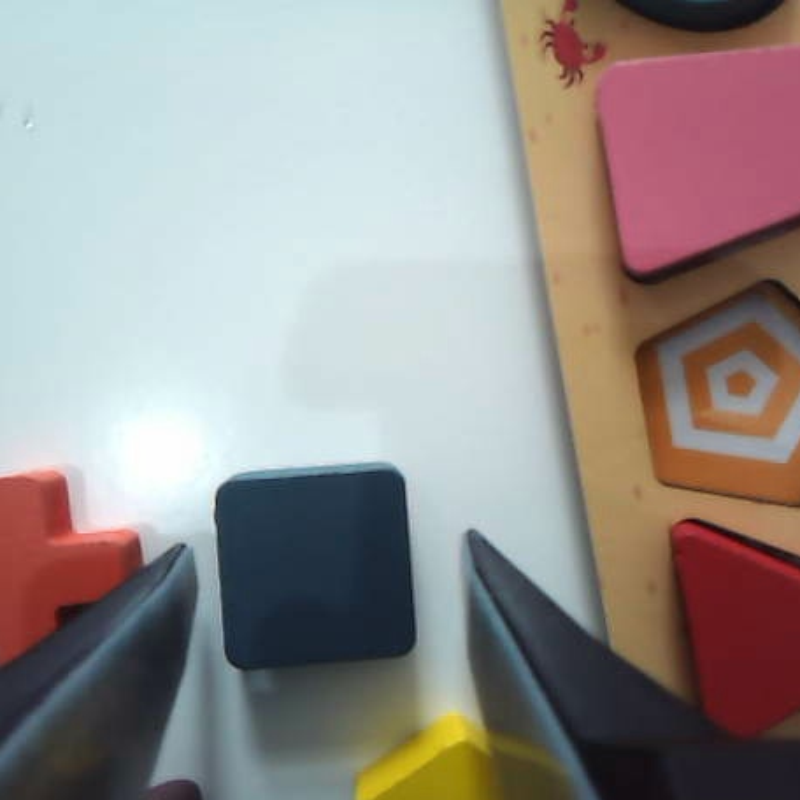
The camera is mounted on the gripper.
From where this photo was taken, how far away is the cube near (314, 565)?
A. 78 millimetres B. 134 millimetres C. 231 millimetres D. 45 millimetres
B
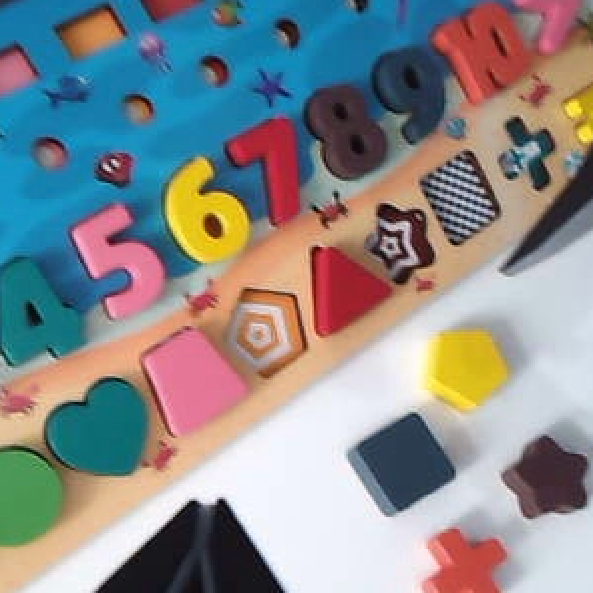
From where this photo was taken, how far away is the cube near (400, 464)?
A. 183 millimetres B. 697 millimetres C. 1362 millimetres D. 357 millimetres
D
